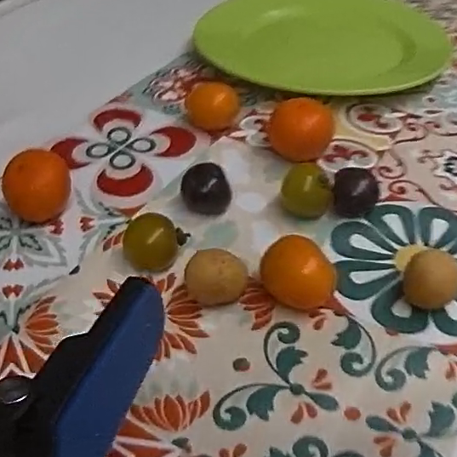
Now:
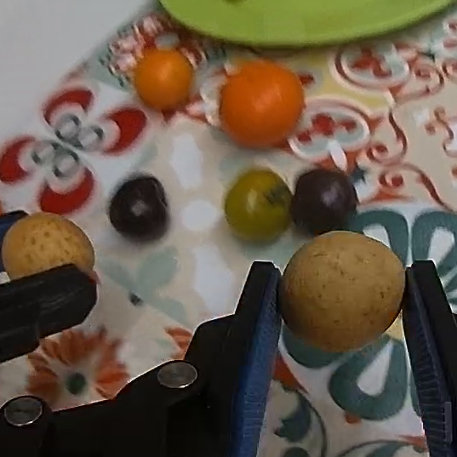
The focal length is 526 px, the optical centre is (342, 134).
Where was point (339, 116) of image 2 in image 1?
[353, 148]
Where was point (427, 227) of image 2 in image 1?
[428, 217]
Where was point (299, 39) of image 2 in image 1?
[320, 91]
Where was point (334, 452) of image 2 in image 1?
[381, 355]
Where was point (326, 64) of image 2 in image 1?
[339, 114]
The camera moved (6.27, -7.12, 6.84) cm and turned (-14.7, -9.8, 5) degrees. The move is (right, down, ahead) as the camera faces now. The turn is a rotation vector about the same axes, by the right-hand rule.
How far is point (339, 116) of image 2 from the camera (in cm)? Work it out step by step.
In image 1: (353, 148)
Lens distortion: small
With the camera's turn undone = (353, 148) rotated by (14.7, 9.8, -5) degrees = (441, 4)
Disparity in y = 4 - 116 = -112 px
Pixels from centre = 4 - 134 = -130 px
Depth = (focal length · move down - pixels from centre · move ahead) / disparity = (526 · (-7.12) - (-130) · 6.84) / (-112) = (-3745.12 - (-889.2)) / (-112) = -2855.92 / (-112) = 25.5 cm
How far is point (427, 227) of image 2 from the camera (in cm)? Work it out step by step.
In image 1: (428, 217)
Lens distortion: small
With the camera's turn undone = (428, 217) rotated by (14.7, 9.8, -5) degrees = (525, 69)
Disparity in y = 69 - 227 = -158 px
Pixels from centre = 69 - 134 = -65 px
Depth = (focal length · move down - pixels from centre · move ahead) / disparity = (526 · (-7.12) - (-65) · 6.84) / (-158) = (-3745.12 - (-444.6)) / (-158) = -3300.52 / (-158) = 20.9 cm
